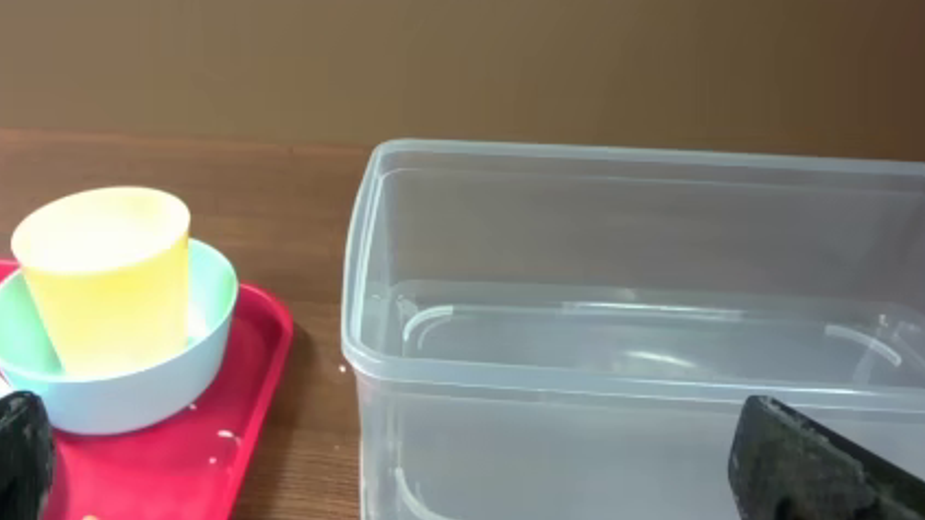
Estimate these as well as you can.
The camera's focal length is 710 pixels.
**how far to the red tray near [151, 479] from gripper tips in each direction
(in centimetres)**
10 left, 17 down and 15 forward

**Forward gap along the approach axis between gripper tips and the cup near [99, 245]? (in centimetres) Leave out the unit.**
19

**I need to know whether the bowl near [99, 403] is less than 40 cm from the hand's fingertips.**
Yep

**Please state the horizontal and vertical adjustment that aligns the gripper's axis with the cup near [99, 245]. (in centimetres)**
13 left and 9 down

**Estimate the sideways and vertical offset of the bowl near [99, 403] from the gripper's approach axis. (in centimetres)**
13 left and 15 down

